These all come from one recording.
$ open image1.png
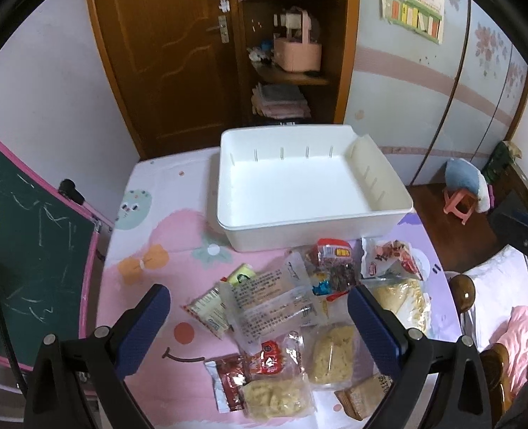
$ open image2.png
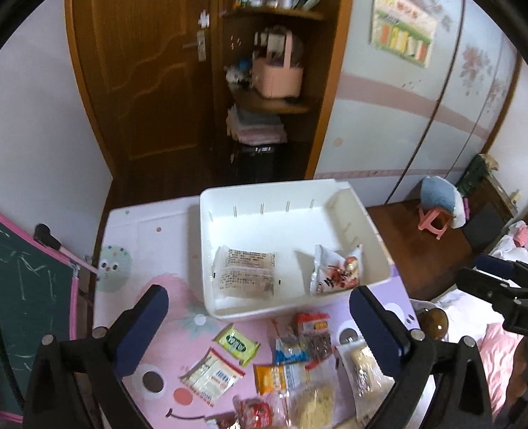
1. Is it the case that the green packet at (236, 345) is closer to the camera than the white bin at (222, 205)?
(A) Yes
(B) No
A
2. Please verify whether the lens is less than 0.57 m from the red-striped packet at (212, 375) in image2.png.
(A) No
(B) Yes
B
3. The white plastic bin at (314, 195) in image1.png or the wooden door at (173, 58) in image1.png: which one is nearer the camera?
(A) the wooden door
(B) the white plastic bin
B
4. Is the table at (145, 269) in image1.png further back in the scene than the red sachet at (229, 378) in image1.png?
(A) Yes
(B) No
A
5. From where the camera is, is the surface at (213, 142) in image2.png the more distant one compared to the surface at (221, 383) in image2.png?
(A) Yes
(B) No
A
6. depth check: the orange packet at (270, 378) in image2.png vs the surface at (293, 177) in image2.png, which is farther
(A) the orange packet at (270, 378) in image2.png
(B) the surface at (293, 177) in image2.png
B
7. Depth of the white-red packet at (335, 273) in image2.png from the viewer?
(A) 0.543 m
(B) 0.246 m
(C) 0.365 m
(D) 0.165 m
C
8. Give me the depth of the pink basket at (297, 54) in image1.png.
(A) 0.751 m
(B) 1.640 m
A
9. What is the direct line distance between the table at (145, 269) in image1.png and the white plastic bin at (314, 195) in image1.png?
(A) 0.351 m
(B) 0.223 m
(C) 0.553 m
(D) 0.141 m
A
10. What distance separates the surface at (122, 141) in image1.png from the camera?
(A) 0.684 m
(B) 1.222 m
B
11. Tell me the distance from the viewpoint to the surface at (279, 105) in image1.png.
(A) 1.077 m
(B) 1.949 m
A
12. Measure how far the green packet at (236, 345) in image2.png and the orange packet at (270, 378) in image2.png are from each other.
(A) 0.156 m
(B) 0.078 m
B
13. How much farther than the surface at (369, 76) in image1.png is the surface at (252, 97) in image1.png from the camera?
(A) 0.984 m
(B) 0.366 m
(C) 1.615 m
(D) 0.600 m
D
